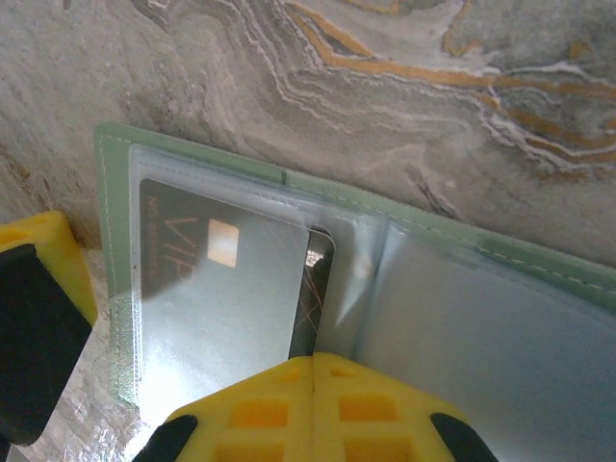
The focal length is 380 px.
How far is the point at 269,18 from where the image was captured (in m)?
0.082

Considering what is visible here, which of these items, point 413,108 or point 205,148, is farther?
point 205,148

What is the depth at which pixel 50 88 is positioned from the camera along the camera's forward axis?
0.123 m

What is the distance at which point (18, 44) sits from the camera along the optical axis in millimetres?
125

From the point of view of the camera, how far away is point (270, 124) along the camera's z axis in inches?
3.50

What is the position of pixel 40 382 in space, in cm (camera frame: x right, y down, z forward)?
(-7.7, 4.4, 10.7)

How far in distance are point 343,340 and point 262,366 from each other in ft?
0.089

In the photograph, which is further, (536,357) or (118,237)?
(118,237)

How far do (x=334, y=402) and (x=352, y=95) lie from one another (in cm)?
6.0

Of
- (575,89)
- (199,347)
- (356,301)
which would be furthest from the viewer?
(199,347)

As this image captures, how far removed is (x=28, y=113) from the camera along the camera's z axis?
0.435ft

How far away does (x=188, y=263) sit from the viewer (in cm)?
10.7

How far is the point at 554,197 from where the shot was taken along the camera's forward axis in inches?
2.61

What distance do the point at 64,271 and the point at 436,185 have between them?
108 millimetres

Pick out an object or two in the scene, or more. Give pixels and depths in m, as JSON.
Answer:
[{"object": "open card holder", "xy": [500, 318], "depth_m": 0.074}, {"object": "bench", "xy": [385, 115], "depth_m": 0.076}]

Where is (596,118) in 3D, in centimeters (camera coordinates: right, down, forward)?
(4.7, -1.8, 6.1)

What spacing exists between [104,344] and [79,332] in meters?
0.035

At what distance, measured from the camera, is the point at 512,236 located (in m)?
0.071
